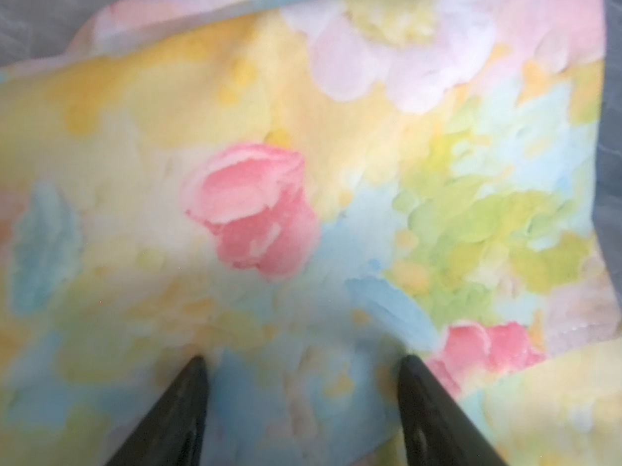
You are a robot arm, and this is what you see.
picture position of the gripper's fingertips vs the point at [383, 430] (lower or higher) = higher
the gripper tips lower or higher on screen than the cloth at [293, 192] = lower
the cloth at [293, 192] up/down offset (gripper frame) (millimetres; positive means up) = 47
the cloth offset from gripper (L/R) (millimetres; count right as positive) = -4
